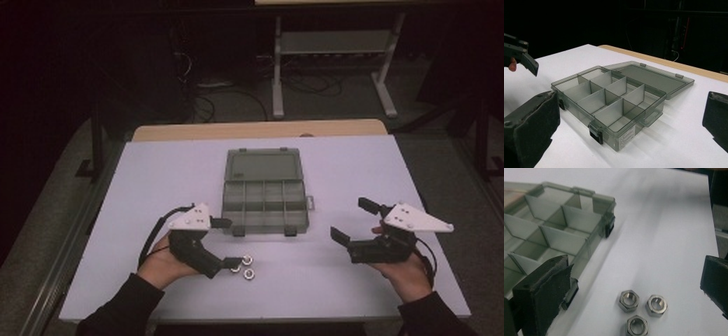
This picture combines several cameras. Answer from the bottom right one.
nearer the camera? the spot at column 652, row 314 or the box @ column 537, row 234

spot at column 652, row 314

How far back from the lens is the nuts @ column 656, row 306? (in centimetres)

16.7

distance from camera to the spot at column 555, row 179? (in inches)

14.0

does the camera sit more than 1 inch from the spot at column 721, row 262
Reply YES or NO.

YES

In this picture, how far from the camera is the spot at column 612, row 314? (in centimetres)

16.7

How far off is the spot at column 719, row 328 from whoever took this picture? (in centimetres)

16.4

